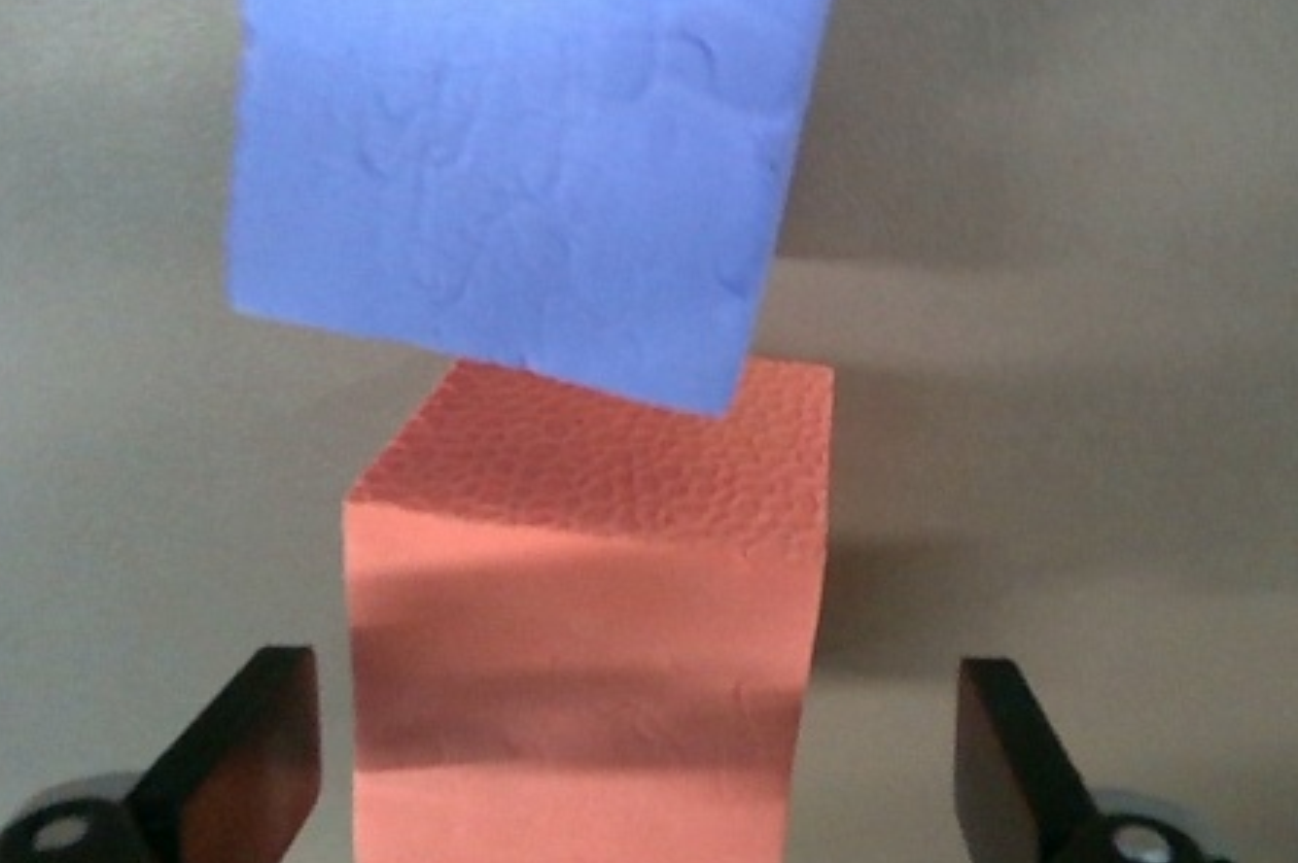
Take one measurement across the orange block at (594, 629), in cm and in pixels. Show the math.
Actual size: about 5.7 cm
Edges: (352, 603), (810, 654)
Apparent size = sqrt((810 - 352)^2 + (654 - 603)^2) = 461 px
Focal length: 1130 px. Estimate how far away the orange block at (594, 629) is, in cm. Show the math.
Depth = focal length * actual size / apparent size = 1130 * 5.7 / 461 = 14.0 cm
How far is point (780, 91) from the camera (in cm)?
11.3
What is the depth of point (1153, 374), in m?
0.179
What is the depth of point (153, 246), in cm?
19.2
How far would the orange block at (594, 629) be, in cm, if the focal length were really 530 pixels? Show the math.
Depth = focal length * actual size / apparent size = 530 * 5.7 / 461 = 6.6 cm
